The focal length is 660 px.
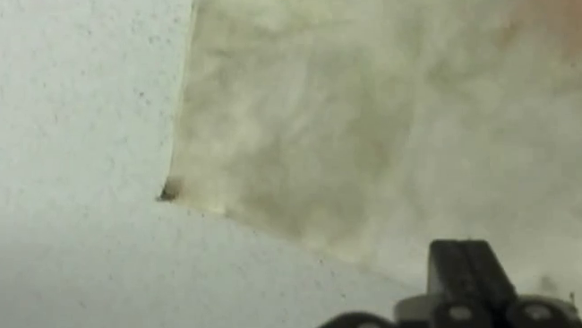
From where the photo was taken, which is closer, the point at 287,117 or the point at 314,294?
the point at 287,117

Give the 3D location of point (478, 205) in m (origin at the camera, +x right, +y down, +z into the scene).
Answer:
(0.102, 0.023, 0.350)

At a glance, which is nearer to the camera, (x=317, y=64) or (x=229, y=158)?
(x=317, y=64)

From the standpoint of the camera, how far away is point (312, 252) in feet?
1.36

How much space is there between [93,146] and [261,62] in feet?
0.44

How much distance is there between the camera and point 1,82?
42.1cm

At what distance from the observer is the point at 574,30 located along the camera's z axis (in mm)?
297

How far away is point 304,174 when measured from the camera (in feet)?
1.23

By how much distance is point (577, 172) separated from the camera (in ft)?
1.07

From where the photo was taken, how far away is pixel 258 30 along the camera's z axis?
1.136ft

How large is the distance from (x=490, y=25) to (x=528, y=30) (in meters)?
0.02

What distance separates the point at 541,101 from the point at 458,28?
0.05 metres

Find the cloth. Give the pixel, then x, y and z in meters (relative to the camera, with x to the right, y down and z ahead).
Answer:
(403, 72), at (0.057, -0.046, 0.330)

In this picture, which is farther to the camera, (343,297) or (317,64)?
(343,297)

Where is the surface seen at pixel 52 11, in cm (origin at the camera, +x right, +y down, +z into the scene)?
(-13.3, -8.5, 38.3)

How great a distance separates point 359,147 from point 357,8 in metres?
0.07

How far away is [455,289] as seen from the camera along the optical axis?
0.14m

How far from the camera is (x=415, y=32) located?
320 mm
